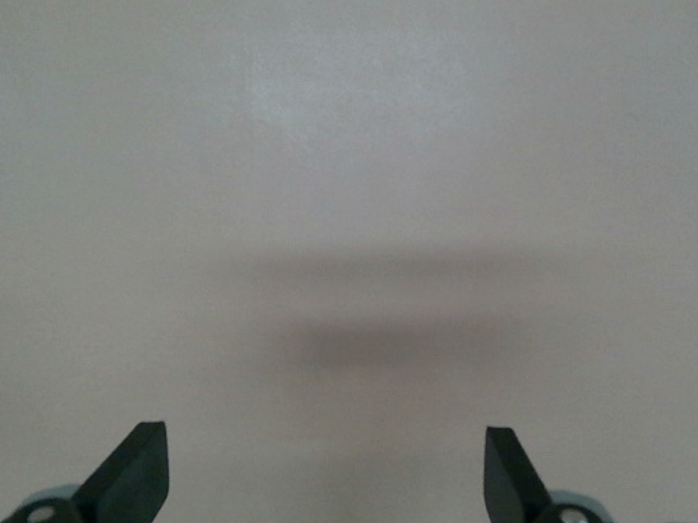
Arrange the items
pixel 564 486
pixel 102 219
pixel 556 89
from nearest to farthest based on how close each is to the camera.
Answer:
pixel 556 89
pixel 102 219
pixel 564 486

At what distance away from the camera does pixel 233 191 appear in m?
0.531

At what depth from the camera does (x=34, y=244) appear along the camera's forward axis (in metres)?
0.549

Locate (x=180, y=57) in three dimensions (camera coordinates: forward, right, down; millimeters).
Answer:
(509, -159, -194)

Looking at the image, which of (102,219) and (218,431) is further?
(218,431)

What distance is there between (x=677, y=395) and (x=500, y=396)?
0.186 metres

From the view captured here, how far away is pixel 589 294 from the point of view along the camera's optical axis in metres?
0.538

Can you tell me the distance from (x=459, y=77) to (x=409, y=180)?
0.109 meters

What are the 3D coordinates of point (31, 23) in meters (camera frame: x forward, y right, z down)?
(0.508, -0.300, -0.226)

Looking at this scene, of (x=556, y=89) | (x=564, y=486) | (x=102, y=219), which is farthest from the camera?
(x=564, y=486)

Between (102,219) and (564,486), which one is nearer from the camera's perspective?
(102,219)

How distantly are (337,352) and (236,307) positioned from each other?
0.112 meters

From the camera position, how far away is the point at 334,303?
549 mm

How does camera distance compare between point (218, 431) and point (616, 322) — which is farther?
point (218, 431)

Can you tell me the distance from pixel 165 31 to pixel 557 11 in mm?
369

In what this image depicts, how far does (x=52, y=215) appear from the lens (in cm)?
54.3

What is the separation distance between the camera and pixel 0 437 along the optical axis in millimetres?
589

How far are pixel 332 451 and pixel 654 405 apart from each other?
13.39 inches

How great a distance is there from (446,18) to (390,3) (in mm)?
54

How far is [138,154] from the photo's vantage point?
52.8 centimetres

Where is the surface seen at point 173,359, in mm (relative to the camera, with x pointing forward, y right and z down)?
(567, -180, 100)

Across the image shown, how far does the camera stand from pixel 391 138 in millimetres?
516

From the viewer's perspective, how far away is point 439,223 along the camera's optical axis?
0.530 meters
